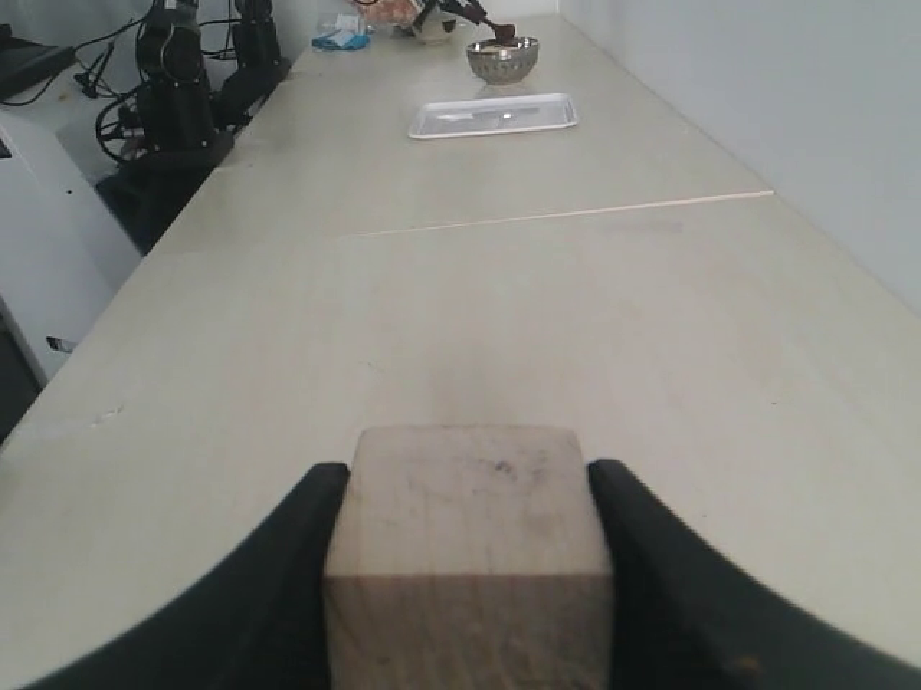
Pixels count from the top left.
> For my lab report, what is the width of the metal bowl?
78 mm
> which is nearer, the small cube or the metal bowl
the small cube
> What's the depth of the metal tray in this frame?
1155 mm
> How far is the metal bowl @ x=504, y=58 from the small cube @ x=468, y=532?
1310 mm
